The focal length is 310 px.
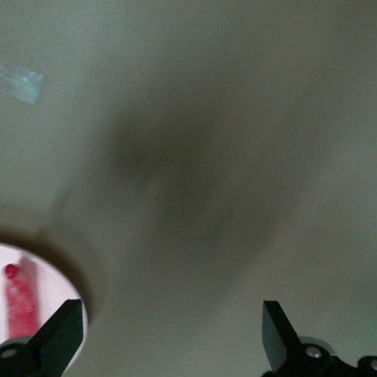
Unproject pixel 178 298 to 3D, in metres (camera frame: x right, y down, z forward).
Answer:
(-0.012, 0.128, 0.354)

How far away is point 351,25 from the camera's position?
0.926 ft

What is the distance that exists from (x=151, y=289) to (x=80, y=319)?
0.656ft

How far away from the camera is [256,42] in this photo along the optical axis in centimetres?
27.1

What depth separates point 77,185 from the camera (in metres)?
0.283

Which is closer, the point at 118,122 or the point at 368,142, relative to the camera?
the point at 118,122

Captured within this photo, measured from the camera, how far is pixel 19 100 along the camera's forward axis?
24.9 centimetres

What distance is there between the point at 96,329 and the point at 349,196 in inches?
13.07

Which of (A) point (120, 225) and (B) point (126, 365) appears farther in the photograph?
(B) point (126, 365)

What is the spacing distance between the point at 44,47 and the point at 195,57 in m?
0.121

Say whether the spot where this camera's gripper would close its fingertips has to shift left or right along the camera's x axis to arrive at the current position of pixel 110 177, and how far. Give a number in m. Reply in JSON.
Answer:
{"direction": "left", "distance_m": 0.065}

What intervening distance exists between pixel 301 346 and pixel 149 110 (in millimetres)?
222

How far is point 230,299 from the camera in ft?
1.218

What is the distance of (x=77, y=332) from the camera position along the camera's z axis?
0.144 metres

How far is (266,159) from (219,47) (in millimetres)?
118

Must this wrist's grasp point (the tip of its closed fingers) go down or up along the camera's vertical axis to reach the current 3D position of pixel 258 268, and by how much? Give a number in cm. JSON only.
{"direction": "down", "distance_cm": 3.2}

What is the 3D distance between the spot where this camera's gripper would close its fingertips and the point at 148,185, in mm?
153

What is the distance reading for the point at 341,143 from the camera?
1.066ft

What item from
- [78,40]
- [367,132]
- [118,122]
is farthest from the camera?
[367,132]

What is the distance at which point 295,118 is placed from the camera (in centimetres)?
30.4

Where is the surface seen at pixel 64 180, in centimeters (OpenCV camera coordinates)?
(-11.3, -0.7, 27.9)

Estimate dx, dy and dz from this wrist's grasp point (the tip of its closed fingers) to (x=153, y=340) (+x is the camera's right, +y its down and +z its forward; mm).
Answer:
(-35, 122, 206)

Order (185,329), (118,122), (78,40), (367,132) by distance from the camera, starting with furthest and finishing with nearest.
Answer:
(185,329) > (367,132) > (118,122) > (78,40)

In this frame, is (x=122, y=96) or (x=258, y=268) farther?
(x=258, y=268)

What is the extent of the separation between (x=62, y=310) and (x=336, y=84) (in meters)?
0.306

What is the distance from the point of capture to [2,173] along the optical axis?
0.874 ft

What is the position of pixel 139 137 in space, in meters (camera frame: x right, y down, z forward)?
(-0.045, -0.046, 0.279)
